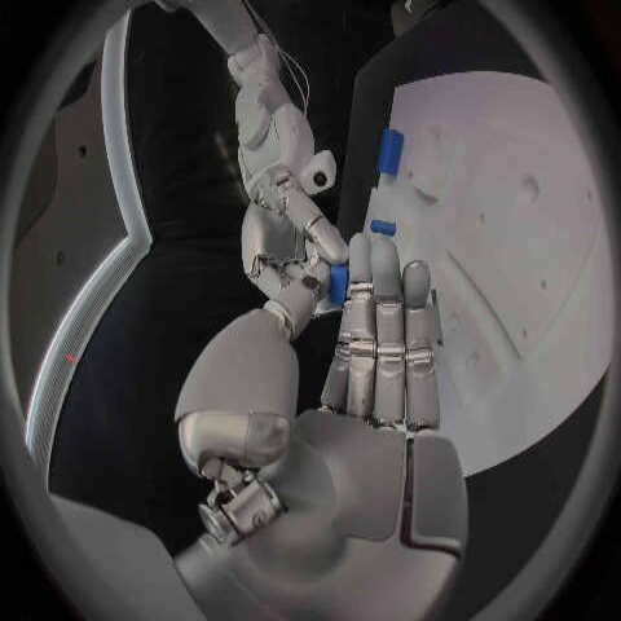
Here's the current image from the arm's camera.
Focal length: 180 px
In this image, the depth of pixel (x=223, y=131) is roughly 81 cm.
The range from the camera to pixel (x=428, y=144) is 15 cm.
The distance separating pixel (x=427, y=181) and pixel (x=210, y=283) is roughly 120 cm.
